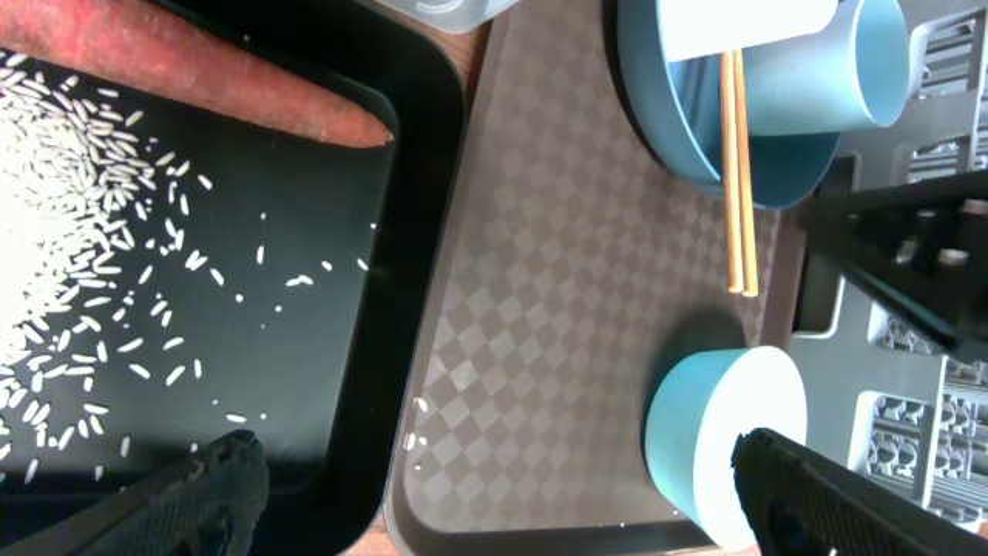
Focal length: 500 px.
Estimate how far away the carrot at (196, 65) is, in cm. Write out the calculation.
Physical span ≈ 2.2 cm
Edges: (185, 102), (207, 33)
Span in the image = √((207 - 185)² + (102 - 33)²) = 72 px
Distance = focal length · physical span / span in the image = 500 · 2.2 / 72 = 15.3 cm
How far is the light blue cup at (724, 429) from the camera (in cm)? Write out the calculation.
Physical span ≈ 10.5 cm
Edges: (683, 512), (766, 346)
Span in the image = √((766 - 683)² + (512 - 346)²) = 186 px
Distance = focal length · physical span / span in the image = 500 · 10.5 / 186 = 28.2 cm
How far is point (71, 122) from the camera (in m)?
0.151
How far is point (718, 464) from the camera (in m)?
0.269
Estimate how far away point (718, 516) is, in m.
0.269
